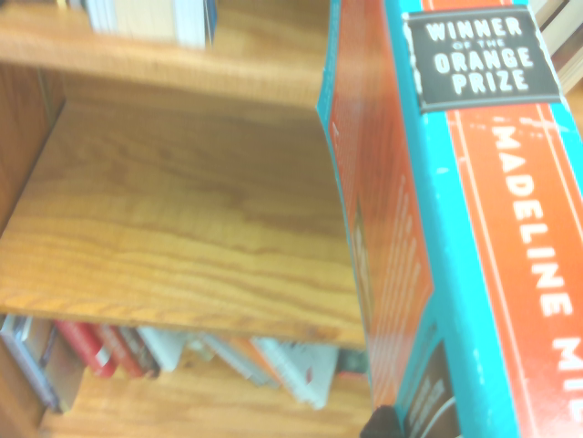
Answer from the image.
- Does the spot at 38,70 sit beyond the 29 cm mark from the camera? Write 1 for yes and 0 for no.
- 1
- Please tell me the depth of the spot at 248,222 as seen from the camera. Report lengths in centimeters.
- Roughly 71.9 cm from the viewpoint.
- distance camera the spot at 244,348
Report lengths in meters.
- 0.953 m.
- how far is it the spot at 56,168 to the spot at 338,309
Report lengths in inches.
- Just about 16.1 in.
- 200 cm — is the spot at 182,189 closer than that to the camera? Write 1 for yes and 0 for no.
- 1
